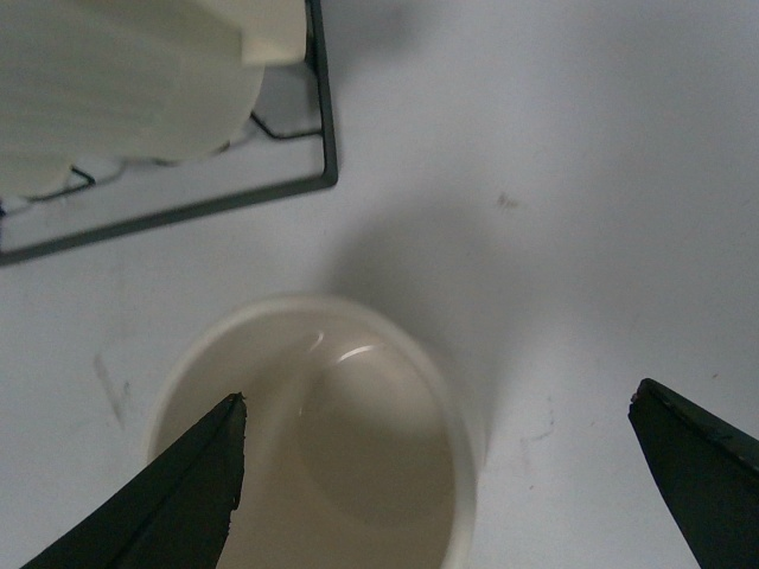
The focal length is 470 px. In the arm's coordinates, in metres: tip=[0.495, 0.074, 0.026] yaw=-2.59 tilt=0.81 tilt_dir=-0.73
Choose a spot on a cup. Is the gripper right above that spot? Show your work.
Cup: at (320, 451)
Going straight down, the gripper lands at: (432, 397)
Offset right in the picture ~ -0.065 m
Offset up in the picture ~ -0.021 m
Picture right, in the arm's axes = (cos(yaw), sin(yaw)) = (cos(-2.59), sin(-2.59)) = (-0.852, -0.524)
Picture up, in the arm's axes = (-sin(yaw), cos(yaw)) = (0.524, -0.852)
Move = offset right * picture right + offset up * picture up = -0.065 * (-0.852, -0.524) + (-0.021) * (0.524, -0.852) = (0.044, 0.052) m
Target = tip + move = (0.495, 0.074) + (0.044, 0.052) = (0.539, 0.126) m
Length of the move = sqrt(0.044**2 + 0.052**2) = 0.068 m
Lined up (within 0.02 m)? 0.068 >= 0.02, so no
